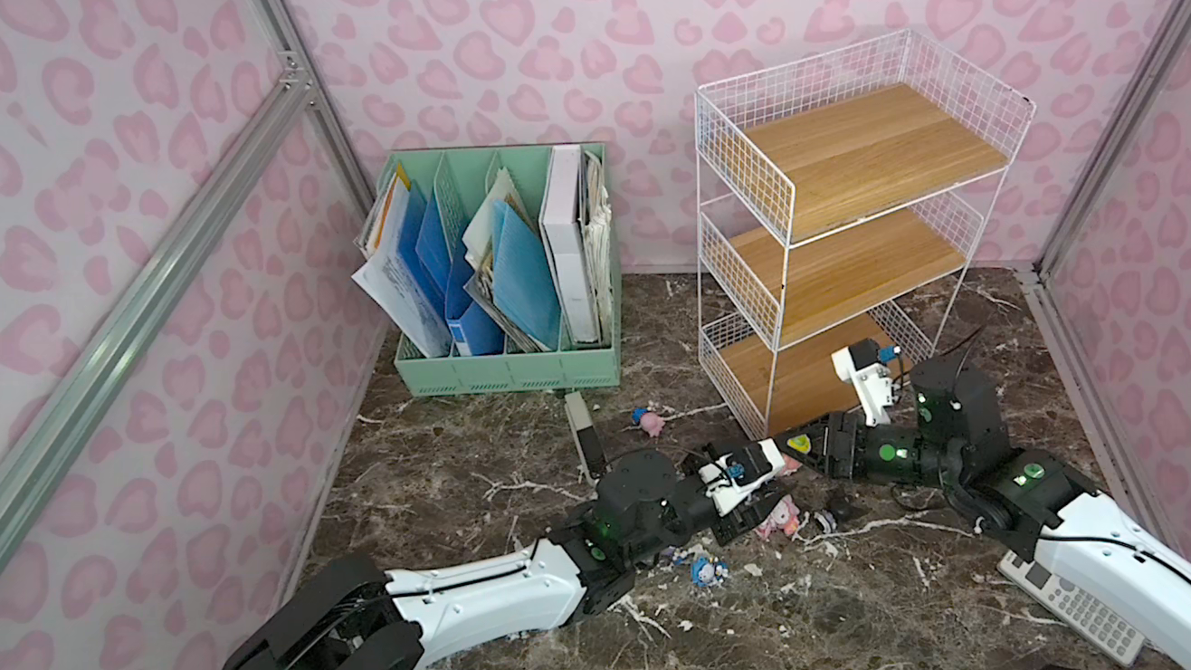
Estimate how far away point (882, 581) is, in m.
0.879
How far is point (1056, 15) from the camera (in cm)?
92.5
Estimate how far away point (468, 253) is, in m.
0.926
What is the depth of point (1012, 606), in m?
0.857
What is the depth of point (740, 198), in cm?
74.3
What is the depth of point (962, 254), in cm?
89.5
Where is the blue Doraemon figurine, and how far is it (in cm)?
(705, 572), 86.0 cm
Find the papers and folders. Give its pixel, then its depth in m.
(515, 281), 0.957 m
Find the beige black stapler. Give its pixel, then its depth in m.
(583, 428), 0.976 m
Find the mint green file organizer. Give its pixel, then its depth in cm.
(526, 369), 103.1 cm
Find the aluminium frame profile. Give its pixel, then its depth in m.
(124, 341), 0.634 m
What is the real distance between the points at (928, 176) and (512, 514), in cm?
69.2
